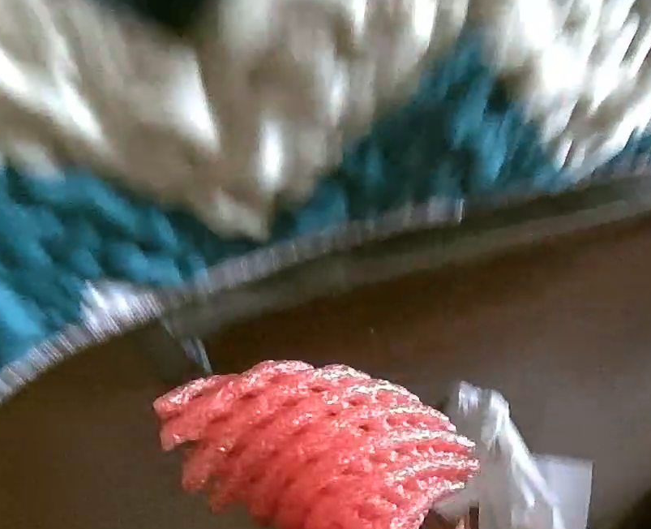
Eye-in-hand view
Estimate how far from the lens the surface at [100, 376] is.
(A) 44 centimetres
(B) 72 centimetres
A
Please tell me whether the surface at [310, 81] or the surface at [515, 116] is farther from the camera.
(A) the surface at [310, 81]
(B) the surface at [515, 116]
B
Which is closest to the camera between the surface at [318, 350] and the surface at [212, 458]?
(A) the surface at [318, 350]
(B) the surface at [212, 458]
B
